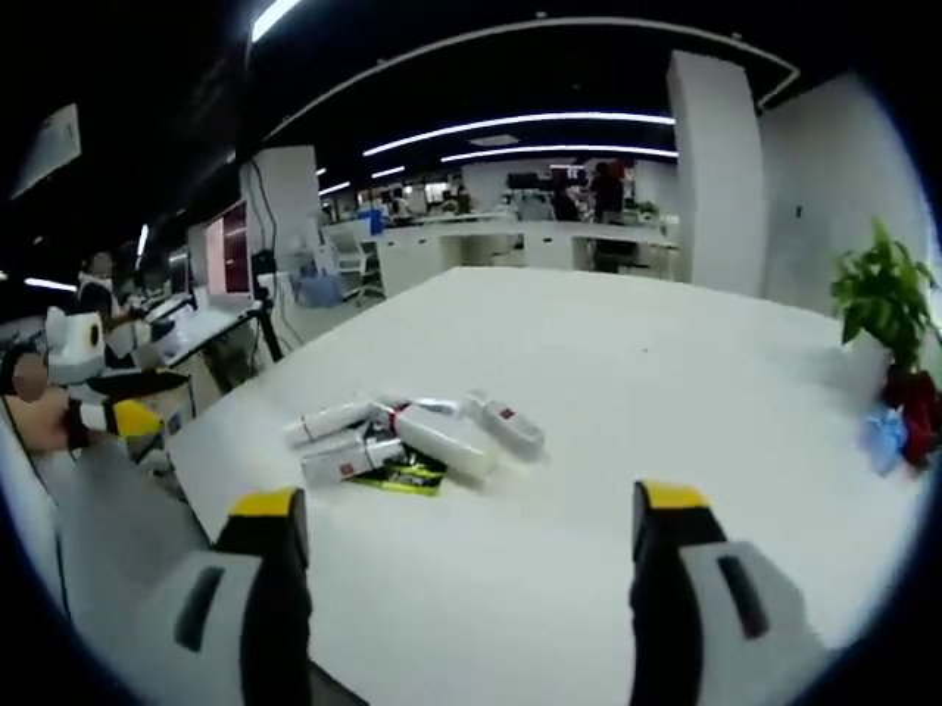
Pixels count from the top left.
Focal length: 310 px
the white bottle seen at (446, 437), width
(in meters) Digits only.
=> 0.050
